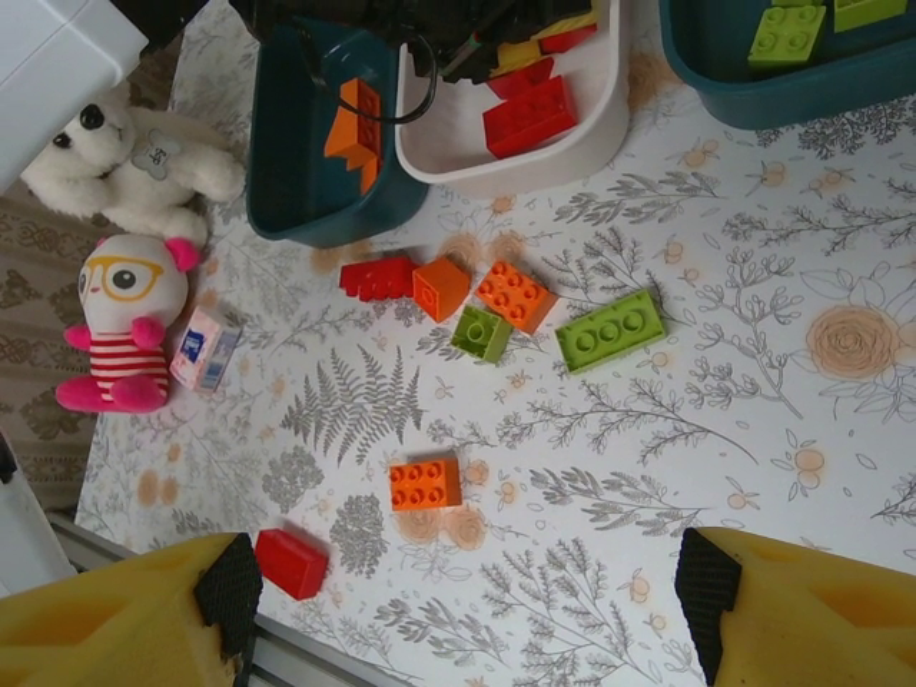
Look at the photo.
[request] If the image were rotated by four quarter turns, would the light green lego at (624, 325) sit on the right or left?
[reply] right
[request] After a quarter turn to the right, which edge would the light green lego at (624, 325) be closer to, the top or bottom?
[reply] bottom
